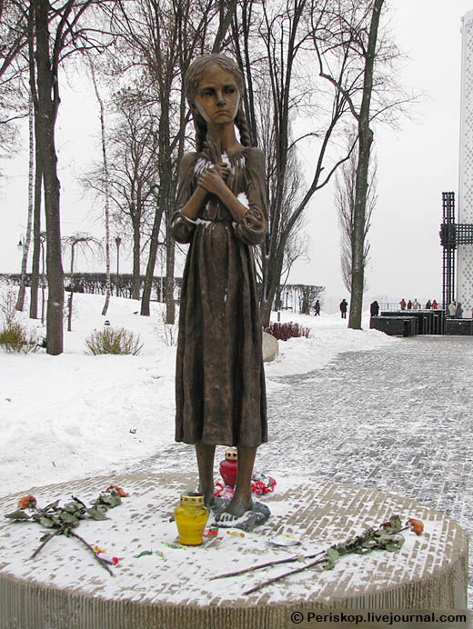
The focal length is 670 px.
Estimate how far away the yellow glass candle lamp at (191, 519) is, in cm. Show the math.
Edges: (191, 491), (191, 546)
Real size ≈ 24.3 cm
Apparent size = 546 - 491 = 55 px
Distance from the camera = focal length × real size / apparent size = 670 × 24.3 / 55 = 296.0 cm
